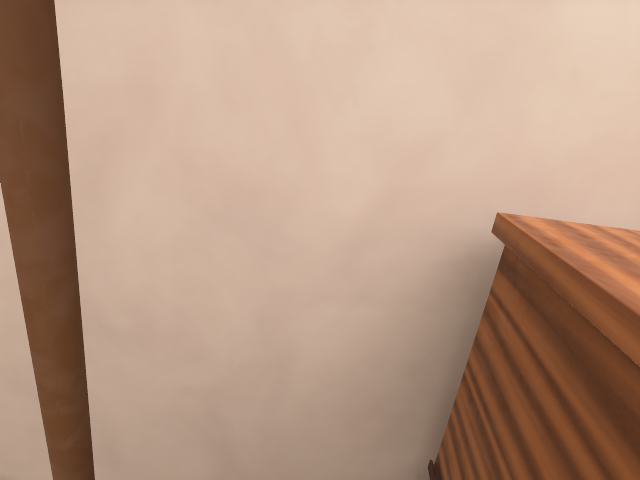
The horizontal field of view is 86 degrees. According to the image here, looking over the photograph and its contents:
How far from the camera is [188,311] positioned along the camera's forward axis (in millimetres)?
789

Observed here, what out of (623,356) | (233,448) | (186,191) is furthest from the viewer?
(233,448)

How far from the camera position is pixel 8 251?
30.93 inches

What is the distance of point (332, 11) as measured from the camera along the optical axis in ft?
1.823

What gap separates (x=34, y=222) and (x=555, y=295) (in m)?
0.501

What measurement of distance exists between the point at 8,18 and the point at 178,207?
1.822ft

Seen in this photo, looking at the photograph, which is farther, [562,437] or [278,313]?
[278,313]

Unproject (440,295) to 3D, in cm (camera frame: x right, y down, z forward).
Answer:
(24.7, 11.4, 70.7)

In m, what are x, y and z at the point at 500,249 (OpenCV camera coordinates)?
(0.346, 0.018, 0.660)

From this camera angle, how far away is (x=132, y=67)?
619 millimetres

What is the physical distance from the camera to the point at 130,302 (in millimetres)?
798

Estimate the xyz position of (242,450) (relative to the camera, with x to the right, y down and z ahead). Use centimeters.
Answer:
(-20.8, 56.6, 92.6)

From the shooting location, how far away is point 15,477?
107.7 cm

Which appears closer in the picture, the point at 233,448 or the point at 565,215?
the point at 565,215

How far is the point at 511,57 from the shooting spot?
1.807 feet

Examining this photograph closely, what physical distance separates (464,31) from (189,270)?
2.234 ft

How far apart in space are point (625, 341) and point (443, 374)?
54.2cm

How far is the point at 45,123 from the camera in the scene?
0.655 feet

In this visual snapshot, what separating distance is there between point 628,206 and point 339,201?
51.1 centimetres

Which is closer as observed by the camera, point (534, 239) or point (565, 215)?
point (534, 239)

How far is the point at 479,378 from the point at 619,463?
285 mm

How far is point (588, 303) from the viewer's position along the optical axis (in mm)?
323

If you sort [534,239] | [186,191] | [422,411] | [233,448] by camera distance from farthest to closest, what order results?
[233,448], [422,411], [186,191], [534,239]
